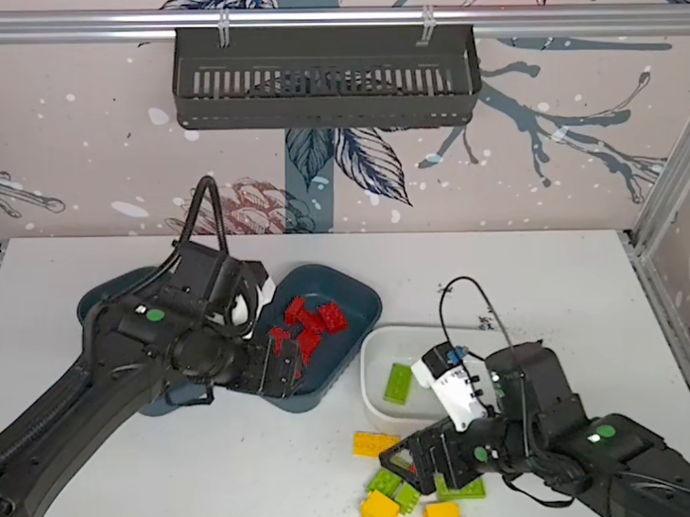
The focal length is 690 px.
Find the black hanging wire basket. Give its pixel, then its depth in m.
(224, 77), 0.974 m
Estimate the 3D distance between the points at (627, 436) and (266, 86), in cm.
74.6
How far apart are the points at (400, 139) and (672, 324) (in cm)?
57.2
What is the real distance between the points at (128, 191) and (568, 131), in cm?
75.8
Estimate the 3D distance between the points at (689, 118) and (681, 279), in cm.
27.0
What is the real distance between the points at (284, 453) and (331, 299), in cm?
27.7
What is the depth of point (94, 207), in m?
1.251
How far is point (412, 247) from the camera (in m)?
1.252
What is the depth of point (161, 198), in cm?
123.6
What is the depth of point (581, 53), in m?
1.026
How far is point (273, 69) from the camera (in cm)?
97.6
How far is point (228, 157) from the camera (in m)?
1.176
